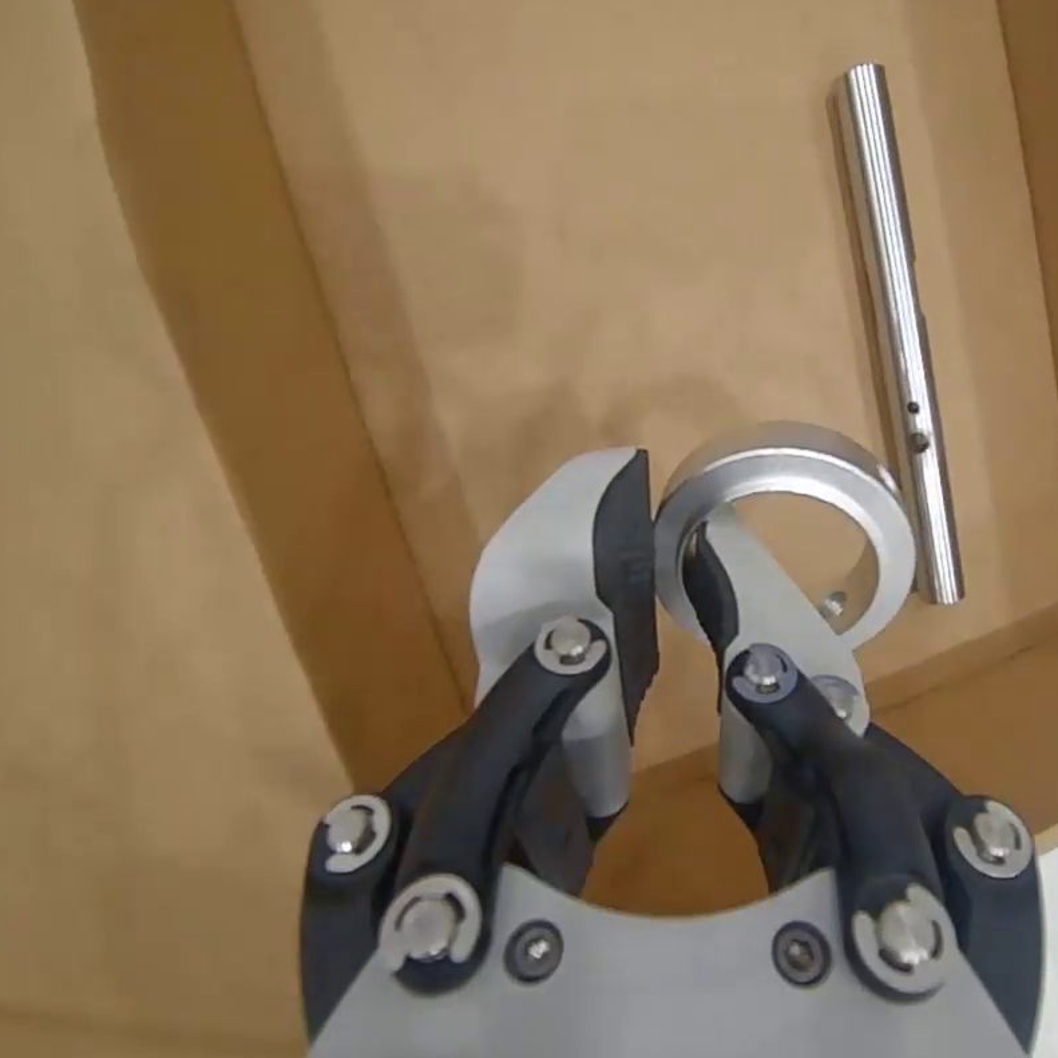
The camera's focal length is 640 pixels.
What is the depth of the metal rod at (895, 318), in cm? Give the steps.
Real size: about 16.3 cm
Endpoints: (856, 66), (941, 604)
Size in pixels = sqrt((941 - 856)^2 + (604 - 66)^2) = 545 px
Distance = focal length * real size / size in pixels = 640 * 16.3 / 545 = 19.1 cm
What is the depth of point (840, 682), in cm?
9.2
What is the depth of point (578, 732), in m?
0.090
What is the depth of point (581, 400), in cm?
18.5
